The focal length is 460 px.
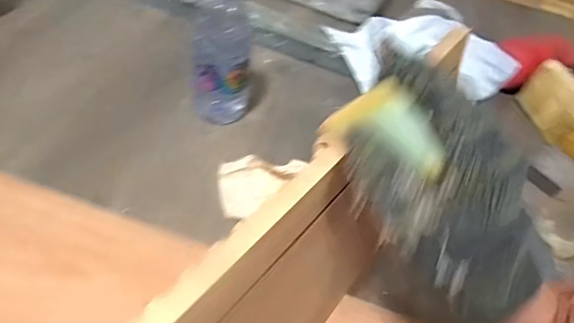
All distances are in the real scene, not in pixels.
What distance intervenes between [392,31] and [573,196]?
1.052 feet

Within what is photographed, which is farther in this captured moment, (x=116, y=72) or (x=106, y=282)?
(x=116, y=72)

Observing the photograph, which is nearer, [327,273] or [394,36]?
[327,273]

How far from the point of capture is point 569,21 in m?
0.945

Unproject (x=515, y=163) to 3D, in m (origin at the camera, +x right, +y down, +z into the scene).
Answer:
(0.116, 0.001, 0.233)

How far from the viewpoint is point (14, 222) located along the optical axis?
1.321 feet

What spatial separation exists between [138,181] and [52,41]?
280mm

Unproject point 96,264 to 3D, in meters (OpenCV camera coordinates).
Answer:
(-0.160, 0.086, 0.389)

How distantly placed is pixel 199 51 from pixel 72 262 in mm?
262

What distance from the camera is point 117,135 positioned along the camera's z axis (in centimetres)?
56.4

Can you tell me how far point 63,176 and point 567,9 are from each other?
0.988m

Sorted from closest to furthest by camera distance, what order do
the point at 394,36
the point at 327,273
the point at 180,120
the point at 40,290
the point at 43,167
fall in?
the point at 327,273, the point at 40,290, the point at 43,167, the point at 180,120, the point at 394,36

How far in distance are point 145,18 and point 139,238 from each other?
15.97 inches

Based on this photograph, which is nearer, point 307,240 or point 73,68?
point 307,240

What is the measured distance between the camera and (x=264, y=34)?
70.3 centimetres

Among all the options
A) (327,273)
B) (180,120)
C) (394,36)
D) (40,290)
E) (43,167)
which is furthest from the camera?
(394,36)

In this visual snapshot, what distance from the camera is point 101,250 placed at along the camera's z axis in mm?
396

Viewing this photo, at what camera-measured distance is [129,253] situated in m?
0.396

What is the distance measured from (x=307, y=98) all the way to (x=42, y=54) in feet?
1.216

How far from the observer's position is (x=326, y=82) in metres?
0.651

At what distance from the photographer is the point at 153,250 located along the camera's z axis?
1.311 feet

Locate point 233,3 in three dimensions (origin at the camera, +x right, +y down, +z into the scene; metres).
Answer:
(-0.058, -0.172, 0.491)

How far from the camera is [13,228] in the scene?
40.0 cm
